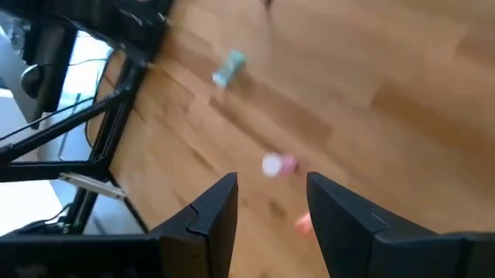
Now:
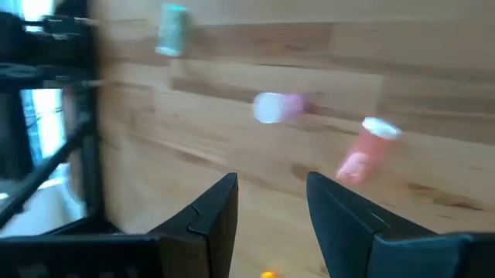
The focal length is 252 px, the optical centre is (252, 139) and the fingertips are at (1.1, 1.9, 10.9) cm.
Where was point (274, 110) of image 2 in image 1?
[275, 168]
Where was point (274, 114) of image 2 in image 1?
[273, 170]
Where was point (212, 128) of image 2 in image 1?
[225, 147]
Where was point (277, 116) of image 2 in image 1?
[274, 172]
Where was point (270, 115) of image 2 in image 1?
[270, 169]
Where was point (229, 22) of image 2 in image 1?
[270, 86]
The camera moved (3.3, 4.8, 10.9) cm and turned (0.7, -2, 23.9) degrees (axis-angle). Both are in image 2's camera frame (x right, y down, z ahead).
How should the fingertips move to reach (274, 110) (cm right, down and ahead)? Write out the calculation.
In image 1: (275, 168)
Lens distortion: small
Corrected for the turn = (275, 168) rotated by (-0.7, 2, -23.9) degrees = (294, 157)
Disparity in y = 157 - 110 = 47 px
Pixels from centre = 157 - 139 = 18 px
Depth = (focal length * move down - pixels from centre * move ahead) / disparity = (252 * 4.8 - 18 * 10.9) / 47 = (1209.6 - 196.2) / 47 = 1013.4 / 47 = 21.6 cm
Right of the camera = (x - centre x) * depth / focal length = (274 - 252) * 21.6 / 252 = 1.9 cm
Down from the camera = (y - centre y) * depth / focal length = (110 - 139) * 21.6 / 252 = -2.5 cm
From the fingertips = (right, down, depth) - fingertips = (1.9, -2.5, 21.6) - (1.1, 1.9, 10.9) = (0.8, -4.4, 10.7) cm
Would the fingertips close on that exact spot? no
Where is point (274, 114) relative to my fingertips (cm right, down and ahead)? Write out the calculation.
In image 1: (273, 170)
Lens distortion: small
Corrected for the turn = (273, 170) rotated by (-0.7, 2, -23.9) degrees = (293, 160)
Disparity in y = 160 - 114 = 46 px
Pixels from centre = 160 - 139 = 21 px
Depth = (focal length * move down - pixels from centre * move ahead) / disparity = (252 * 4.8 - 21 * 10.9) / 46 = (1209.6 - 228.9) / 46 = 980.7 / 46 = 21.3 cm
Right of the camera = (x - centre x) * depth / focal length = (274 - 252) * 21.3 / 252 = 1.9 cm
Down from the camera = (y - centre y) * depth / focal length = (114 - 139) * 21.3 / 252 = -2.1 cm
From the fingertips = (right, down, depth) - fingertips = (1.9, -2.1, 21.3) - (1.1, 1.9, 10.9) = (0.8, -4.0, 10.4) cm
Would the fingertips close on that exact spot? no
